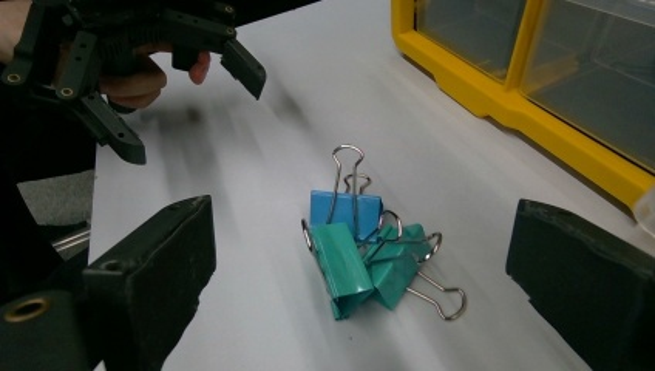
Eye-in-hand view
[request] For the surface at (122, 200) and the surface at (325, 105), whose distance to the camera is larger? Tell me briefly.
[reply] I think the surface at (325, 105).
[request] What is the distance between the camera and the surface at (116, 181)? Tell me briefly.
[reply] I'd say 268 millimeters.
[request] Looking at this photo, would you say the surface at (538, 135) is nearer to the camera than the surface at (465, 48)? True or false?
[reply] True.
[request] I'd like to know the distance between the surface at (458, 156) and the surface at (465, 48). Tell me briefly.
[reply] 91 millimeters or so.
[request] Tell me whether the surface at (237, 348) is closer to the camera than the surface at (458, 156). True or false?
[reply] True.
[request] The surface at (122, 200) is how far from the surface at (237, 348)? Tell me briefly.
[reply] The distance is about 156 millimeters.
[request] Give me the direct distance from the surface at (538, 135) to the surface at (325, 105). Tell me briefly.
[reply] Estimated: 163 millimeters.
